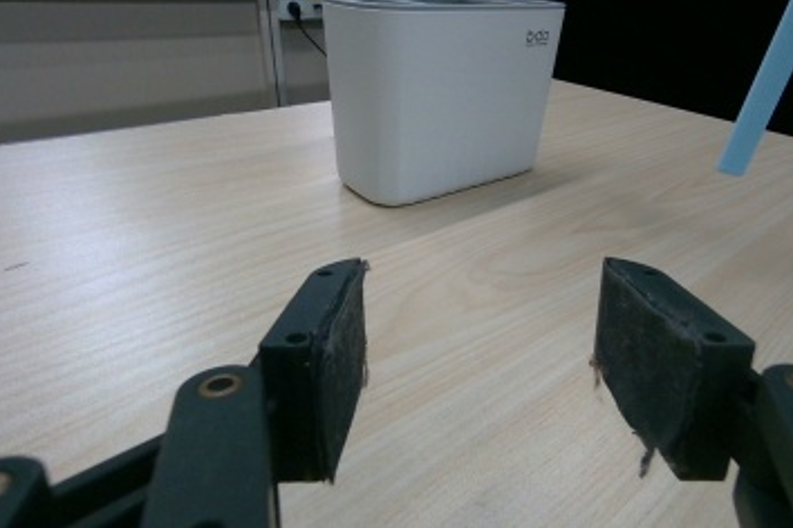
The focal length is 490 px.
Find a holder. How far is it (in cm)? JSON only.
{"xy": [442, 92], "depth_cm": 27.2}
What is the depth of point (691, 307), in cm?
7.7
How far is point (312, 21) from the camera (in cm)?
155.2
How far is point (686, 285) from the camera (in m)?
0.242
